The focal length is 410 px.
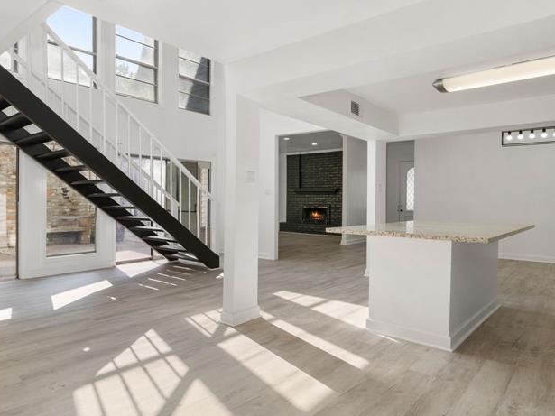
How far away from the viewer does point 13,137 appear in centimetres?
500

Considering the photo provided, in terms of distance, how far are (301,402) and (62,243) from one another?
4951mm

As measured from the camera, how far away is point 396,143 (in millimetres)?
11401

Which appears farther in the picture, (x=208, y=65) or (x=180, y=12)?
(x=208, y=65)

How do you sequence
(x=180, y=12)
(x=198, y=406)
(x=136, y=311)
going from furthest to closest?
(x=136, y=311) > (x=180, y=12) > (x=198, y=406)

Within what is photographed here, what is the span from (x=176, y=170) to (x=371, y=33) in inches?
207

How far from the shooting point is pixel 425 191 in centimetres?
912

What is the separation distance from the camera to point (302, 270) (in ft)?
22.5

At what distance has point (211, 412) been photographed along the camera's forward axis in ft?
7.37

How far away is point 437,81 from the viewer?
4.68 meters

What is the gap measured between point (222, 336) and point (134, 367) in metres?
0.90

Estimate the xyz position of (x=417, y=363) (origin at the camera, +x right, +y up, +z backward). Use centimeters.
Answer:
(98, -112, -315)

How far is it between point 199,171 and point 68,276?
10.5 ft

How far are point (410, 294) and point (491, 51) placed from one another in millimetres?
1933

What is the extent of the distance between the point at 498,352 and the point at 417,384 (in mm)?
1078

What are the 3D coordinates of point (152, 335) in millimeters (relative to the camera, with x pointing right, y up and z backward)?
(-1084, -1087, -3409)

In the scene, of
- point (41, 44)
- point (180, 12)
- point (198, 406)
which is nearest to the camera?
point (198, 406)

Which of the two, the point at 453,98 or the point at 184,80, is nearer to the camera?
the point at 453,98

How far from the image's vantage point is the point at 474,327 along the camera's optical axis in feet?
13.2

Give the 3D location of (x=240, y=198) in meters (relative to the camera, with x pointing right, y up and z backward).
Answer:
(-0.37, 0.09, -3.91)

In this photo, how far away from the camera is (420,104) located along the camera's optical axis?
625 cm

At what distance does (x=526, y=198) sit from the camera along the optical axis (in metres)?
8.21
